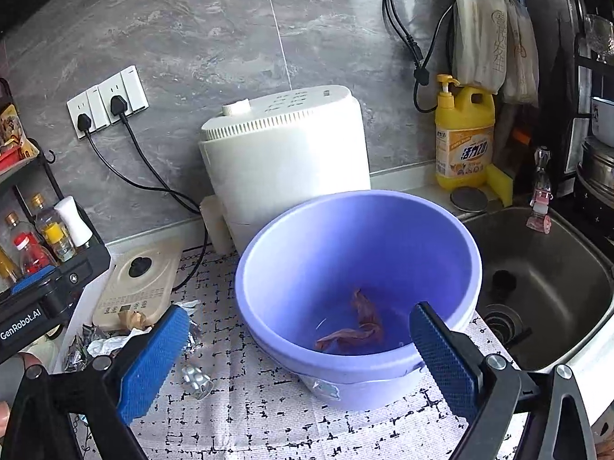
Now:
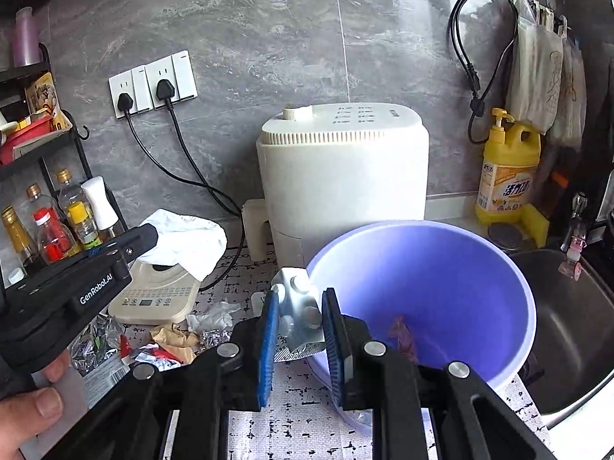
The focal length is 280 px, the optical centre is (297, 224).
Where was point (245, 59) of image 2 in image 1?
[188, 65]
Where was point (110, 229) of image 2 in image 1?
[86, 244]
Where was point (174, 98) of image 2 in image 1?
[127, 112]
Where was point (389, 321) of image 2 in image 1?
[350, 293]
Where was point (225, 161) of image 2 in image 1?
[183, 164]
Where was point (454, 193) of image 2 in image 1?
[412, 163]
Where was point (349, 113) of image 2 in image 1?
[283, 100]
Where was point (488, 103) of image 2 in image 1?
[432, 71]
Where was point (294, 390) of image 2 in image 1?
[266, 371]
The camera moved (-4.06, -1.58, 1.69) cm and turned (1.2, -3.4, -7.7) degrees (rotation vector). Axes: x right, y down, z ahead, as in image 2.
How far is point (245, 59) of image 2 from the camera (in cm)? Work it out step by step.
Match in image 1: (188, 65)
Lens distortion: too large to triangulate
Depth ≈ 40.2 cm
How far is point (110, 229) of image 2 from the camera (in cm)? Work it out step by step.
Match in image 1: (86, 244)
Lens distortion: too large to triangulate
Depth ≈ 49.1 cm
